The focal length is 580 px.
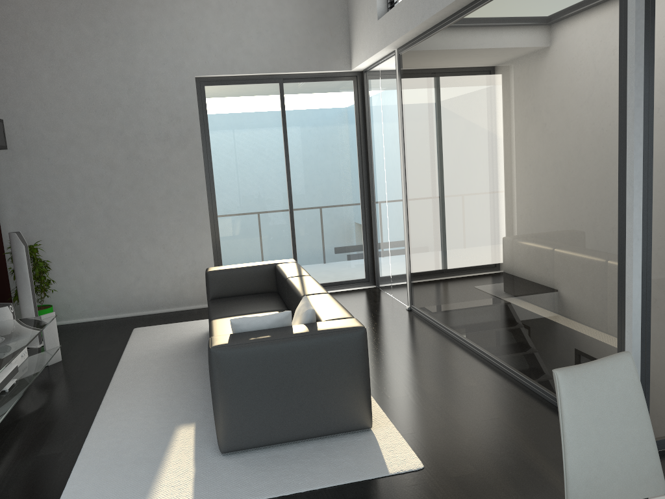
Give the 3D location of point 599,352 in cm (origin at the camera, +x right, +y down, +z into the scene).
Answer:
(147, 57, 319)

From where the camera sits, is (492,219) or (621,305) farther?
(492,219)

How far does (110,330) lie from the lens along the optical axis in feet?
20.4

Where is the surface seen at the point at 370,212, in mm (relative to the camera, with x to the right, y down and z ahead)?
(483, -466, 7317)

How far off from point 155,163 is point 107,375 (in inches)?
108

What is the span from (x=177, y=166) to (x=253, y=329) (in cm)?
376

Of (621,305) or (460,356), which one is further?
(460,356)

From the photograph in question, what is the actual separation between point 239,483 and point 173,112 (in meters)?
4.73

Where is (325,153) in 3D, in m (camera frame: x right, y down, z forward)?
(-0.08, -1.19, 7.16)

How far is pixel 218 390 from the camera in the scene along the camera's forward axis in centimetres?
322

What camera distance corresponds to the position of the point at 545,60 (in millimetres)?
3400

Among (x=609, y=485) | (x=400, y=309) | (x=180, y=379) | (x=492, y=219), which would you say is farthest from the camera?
(x=400, y=309)

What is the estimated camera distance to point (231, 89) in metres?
6.79

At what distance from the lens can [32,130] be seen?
629 cm

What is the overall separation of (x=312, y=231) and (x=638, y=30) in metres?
4.93

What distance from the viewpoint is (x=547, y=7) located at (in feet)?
10.9

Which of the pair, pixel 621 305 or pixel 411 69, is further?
pixel 411 69

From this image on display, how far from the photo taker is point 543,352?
3.74m

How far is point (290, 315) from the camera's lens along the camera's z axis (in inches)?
139

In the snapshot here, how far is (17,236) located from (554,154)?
4877 mm

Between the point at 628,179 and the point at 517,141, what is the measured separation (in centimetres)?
105

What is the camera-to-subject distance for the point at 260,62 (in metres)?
6.72

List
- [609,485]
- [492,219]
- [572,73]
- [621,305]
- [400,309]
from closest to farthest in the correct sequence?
1. [609,485]
2. [621,305]
3. [572,73]
4. [492,219]
5. [400,309]
